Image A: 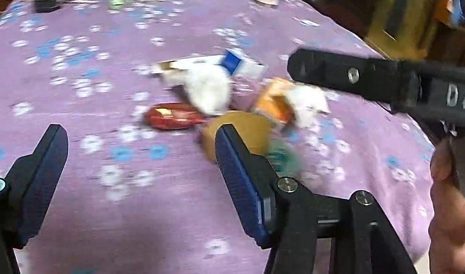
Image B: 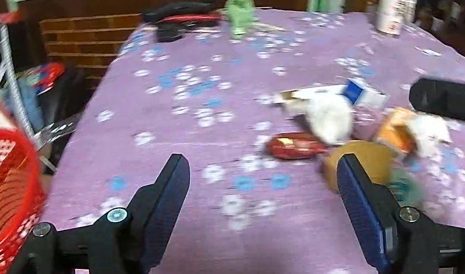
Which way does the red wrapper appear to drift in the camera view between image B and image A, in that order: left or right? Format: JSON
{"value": "left"}
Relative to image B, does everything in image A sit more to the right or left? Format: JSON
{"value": "left"}
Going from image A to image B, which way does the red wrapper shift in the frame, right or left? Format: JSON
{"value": "right"}
